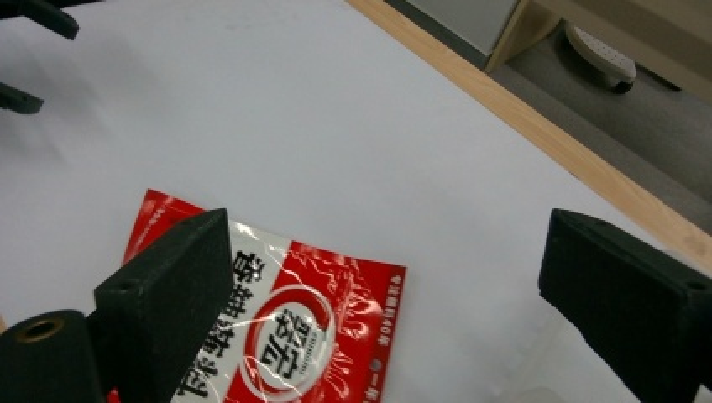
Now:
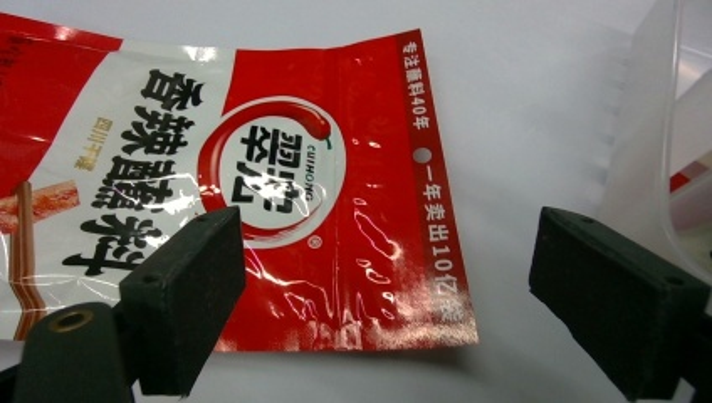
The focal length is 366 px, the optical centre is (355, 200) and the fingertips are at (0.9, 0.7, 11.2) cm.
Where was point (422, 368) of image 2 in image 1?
out of view
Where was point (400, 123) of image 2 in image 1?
[370, 336]
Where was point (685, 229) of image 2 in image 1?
out of view
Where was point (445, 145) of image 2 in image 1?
[392, 360]
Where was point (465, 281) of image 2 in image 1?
out of view
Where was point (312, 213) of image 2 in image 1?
[301, 385]
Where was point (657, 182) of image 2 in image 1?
out of view
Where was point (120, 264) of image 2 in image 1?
[193, 389]
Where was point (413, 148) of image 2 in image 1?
[372, 358]
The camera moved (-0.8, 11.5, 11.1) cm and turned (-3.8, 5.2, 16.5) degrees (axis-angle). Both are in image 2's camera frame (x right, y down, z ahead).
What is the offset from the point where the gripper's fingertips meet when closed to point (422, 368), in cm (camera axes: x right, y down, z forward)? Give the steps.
In image 1: out of view, so can't triangulate
Estimated depth ≈ 12.5 cm
Right of the camera = (x − centre x) × depth ÷ focal length = (422 − 355) × 12.5 ÷ 366 = 2.3 cm
Down from the camera = (y − centre y) × depth ÷ focal length = (368 − 200) × 12.5 ÷ 366 = 5.7 cm
From the fingertips = (right, down, depth) − fingertips = (2.3, 5.7, 12.5) − (0.9, 0.7, 11.2) = (1.4, 5.0, 1.3) cm
Would closing now pinch that exact spot? no
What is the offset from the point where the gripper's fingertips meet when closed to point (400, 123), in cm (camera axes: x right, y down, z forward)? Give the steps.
In image 1: (370, 336)
Lens distortion: small
Without the rotation = (370, 336) rotated by (3.8, -5.2, -16.5) degrees = (371, 304)
Disparity in y = 304 − 123 = 181 px
Pixels from centre = 304 − 200 = 104 px
Depth = (focal length × move down − pixels from centre × move ahead) ÷ disparity = (366 × 11.5 − 104 × 11.1) ÷ 181 = (4209 − 1154.4) ÷ 181 = 3054.6 ÷ 181 = 16.9 cm
Right of the camera = (x − centre x) × depth ÷ focal length = (400 − 355) × 16.9 ÷ 366 = 2.1 cm
Down from the camera = (y − centre y) × depth ÷ focal length = (123 − 200) × 16.9 ÷ 366 = -3.6 cm
From the fingertips = (right, down, depth) − fingertips = (2.1, -3.6, 16.9) − (0.9, 0.7, 11.2) = (1.2, -4.3, 5.7) cm
Would closing now pinch that exact spot? no
